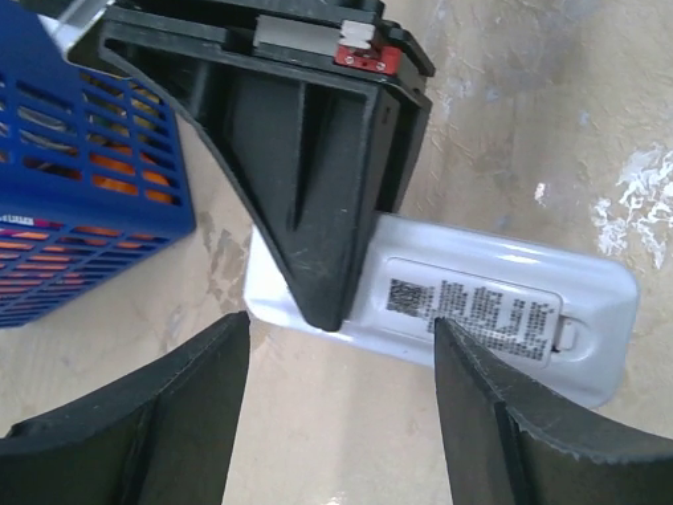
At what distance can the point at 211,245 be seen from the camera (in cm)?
38.9

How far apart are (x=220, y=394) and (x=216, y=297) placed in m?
0.267

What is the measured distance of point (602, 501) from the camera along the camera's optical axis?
0.048 m

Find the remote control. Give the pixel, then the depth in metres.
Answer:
(506, 309), 0.151 metres

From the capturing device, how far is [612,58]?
260mm

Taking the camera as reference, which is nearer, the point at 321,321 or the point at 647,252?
the point at 321,321

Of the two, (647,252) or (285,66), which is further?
(647,252)

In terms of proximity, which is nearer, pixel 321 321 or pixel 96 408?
pixel 96 408

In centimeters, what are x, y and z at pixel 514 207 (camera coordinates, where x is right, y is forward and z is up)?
(9.8, 27.7, 2.5)

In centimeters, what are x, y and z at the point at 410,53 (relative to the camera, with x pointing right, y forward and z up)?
(2.3, 15.9, 6.2)

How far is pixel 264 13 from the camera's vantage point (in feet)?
0.505

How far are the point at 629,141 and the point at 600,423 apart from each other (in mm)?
223

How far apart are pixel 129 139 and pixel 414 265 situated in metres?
0.270

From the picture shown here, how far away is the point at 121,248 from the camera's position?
0.377 m

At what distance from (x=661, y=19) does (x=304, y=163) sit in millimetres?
218

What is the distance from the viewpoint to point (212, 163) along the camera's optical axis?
40.0 cm

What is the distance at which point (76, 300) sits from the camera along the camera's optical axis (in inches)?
18.23

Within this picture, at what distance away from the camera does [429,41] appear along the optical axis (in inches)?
12.51
